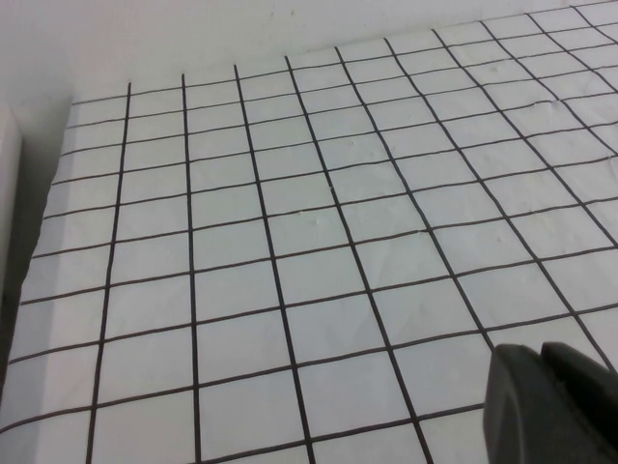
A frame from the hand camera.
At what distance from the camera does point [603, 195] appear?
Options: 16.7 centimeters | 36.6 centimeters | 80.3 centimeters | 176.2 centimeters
36.6 centimeters
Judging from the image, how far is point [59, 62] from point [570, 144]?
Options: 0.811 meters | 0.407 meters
0.407 meters
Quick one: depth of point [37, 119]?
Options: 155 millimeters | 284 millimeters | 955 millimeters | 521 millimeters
521 millimeters
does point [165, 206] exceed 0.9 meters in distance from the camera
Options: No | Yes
No
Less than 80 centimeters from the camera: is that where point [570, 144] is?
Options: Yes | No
Yes
